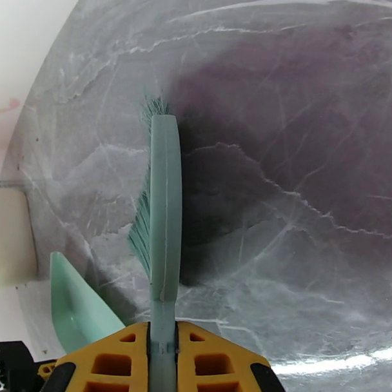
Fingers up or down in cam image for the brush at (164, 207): Up
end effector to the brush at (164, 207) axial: 0.013 m
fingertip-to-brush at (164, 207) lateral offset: Left by 0.001 m
